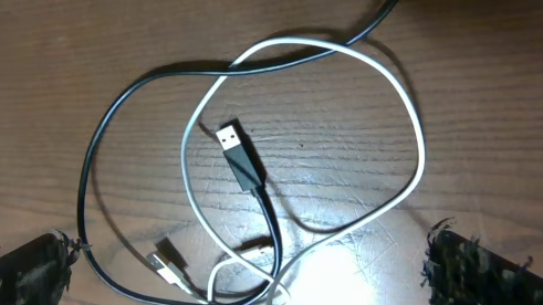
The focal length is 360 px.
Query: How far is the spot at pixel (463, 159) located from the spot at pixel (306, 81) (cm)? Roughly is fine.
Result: 9 centimetres
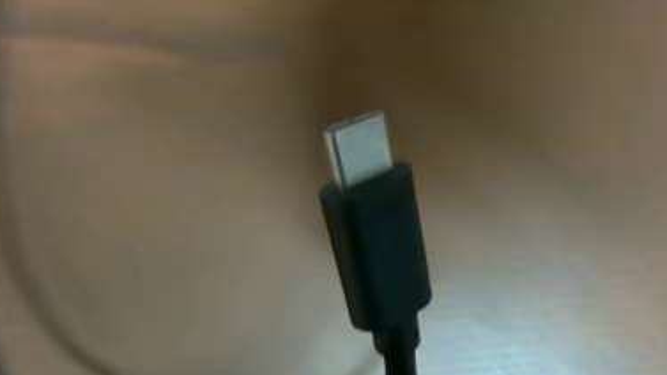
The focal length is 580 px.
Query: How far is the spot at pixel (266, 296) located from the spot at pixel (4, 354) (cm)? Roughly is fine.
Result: 9 centimetres
